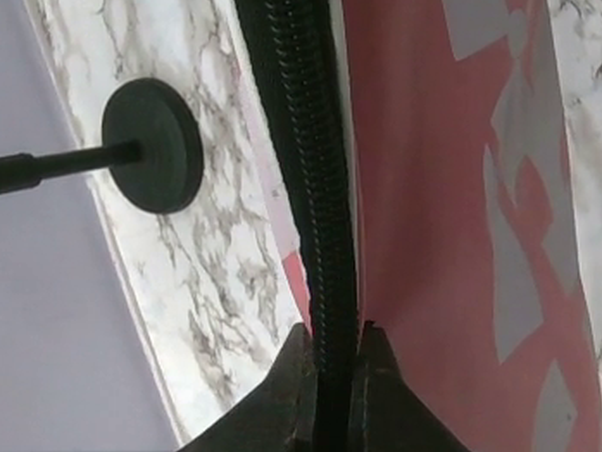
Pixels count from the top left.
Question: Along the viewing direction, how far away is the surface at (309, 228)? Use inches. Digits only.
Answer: 4.2

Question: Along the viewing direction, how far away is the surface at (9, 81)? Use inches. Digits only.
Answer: 25.1

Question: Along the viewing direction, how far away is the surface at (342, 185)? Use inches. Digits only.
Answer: 4.2

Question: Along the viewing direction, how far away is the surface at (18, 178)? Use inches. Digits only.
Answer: 18.7

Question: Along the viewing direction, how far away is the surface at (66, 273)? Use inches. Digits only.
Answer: 25.0

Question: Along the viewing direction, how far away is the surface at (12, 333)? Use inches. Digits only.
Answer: 23.3

